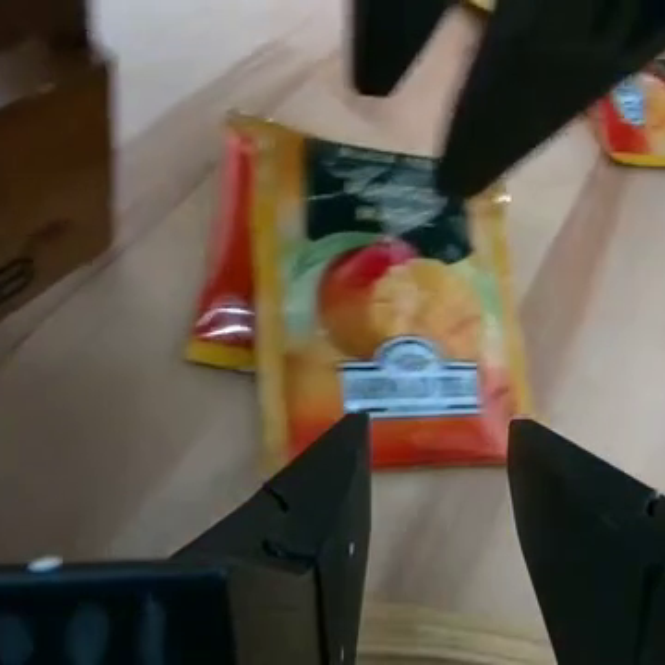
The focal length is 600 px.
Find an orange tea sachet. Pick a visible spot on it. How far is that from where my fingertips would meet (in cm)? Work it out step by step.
Where the fingertips would meet: pixel (448, 443), depth ≈ 11.0 cm
Orange tea sachet: pixel (390, 342), depth ≈ 12.8 cm
Forward = object depth - fingertip depth = 12.8 - 11.0 = 1.8 cm
Right of the fingertips ≈ -1.1 cm
Down from the fingertips ≈ -1.8 cm
Total distance = sqrt(forward^2 + right^2 + down^2) = sqrt(1.8^2 + (-1.1)^2 + (-1.8)^2) = 2.8 cm
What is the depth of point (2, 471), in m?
0.100
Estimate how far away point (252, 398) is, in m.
0.122
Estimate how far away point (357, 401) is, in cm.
12.3
